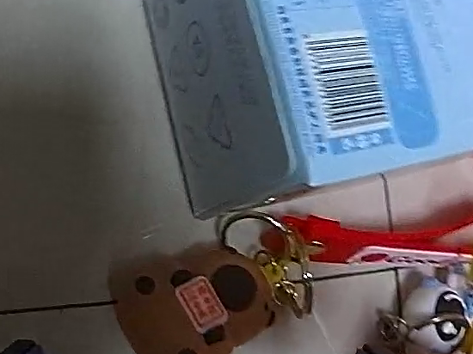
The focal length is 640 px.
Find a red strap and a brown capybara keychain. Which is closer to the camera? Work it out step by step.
Red strap: at (355, 237), depth ~ 19.7 cm
Brown capybara keychain: at (196, 319), depth ~ 16.4 cm
Depths: 16.4 < 19.7
Answer: brown capybara keychain
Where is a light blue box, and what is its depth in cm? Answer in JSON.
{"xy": [347, 31], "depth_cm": 13.9}
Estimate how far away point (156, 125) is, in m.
0.197
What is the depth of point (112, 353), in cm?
18.4
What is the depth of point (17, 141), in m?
0.183
